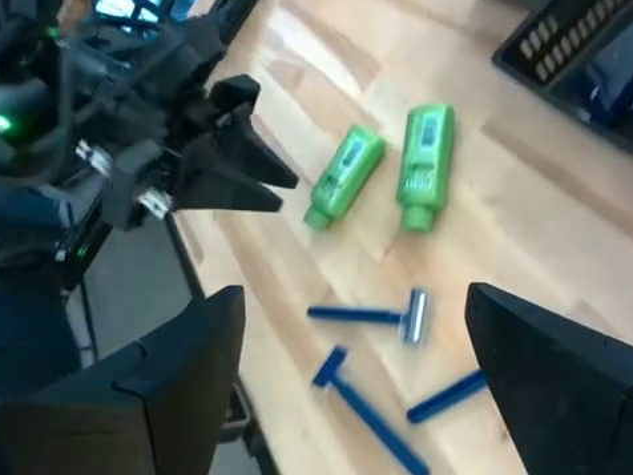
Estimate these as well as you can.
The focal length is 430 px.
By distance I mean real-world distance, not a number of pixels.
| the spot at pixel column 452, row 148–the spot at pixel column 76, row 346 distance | 291.1 cm. |
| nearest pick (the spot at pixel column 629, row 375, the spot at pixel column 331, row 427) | The spot at pixel column 629, row 375. |
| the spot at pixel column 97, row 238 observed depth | 73.8 cm. |
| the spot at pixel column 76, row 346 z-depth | 267.0 cm. |
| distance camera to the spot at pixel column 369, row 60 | 42.3 cm. |
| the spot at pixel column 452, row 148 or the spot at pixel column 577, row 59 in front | The spot at pixel column 577, row 59. |
